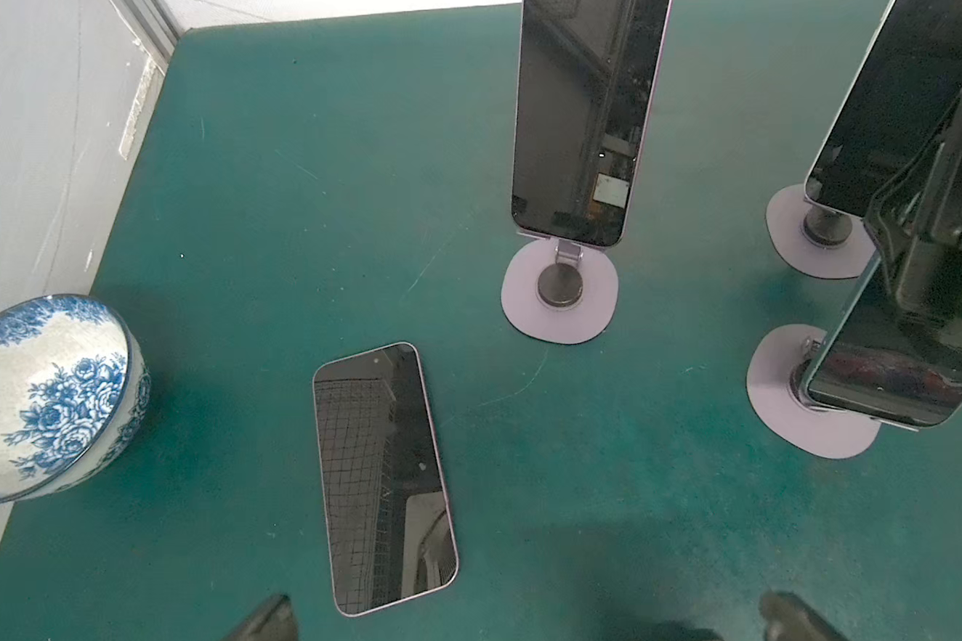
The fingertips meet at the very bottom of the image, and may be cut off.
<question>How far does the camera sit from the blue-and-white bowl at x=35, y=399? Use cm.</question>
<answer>31.5 cm.</answer>
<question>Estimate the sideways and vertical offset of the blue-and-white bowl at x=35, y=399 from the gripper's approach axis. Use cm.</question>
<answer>Left by 31.9 cm, then down by 8.2 cm.</answer>
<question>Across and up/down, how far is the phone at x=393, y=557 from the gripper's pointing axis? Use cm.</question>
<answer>Left by 7.6 cm, then down by 13.4 cm.</answer>
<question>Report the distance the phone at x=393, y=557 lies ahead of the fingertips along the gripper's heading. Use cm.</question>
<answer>13.4 cm.</answer>
